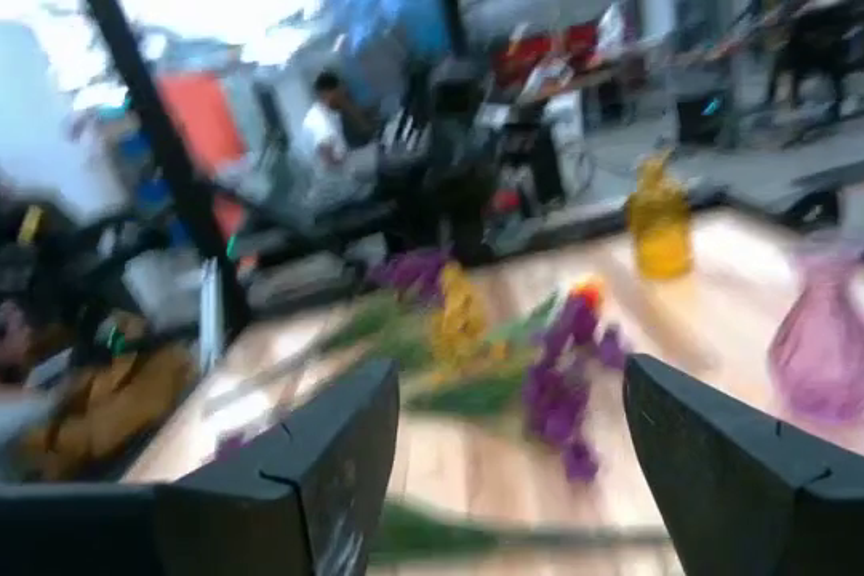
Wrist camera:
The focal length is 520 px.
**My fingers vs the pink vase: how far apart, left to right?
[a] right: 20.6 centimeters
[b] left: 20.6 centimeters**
[a]

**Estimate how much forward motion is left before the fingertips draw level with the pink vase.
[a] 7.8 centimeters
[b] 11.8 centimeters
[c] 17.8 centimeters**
[c]

